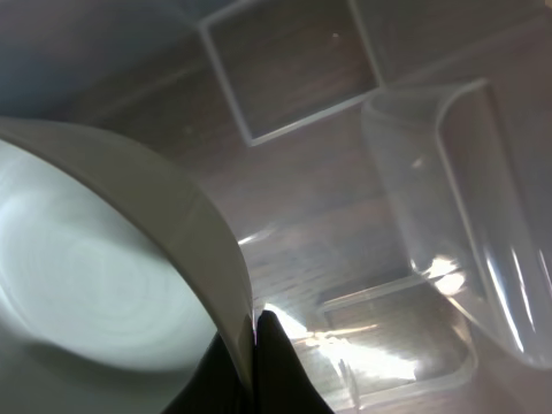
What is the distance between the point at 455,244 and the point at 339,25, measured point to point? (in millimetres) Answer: Around 133 millimetres.
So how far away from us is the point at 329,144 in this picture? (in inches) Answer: About 8.1 inches.
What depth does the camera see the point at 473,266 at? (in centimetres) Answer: 21.5 centimetres, roughly.
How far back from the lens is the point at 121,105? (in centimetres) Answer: About 20.8 centimetres.
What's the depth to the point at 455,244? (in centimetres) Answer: Maybe 21.3 centimetres.
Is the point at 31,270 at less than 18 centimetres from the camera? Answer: yes
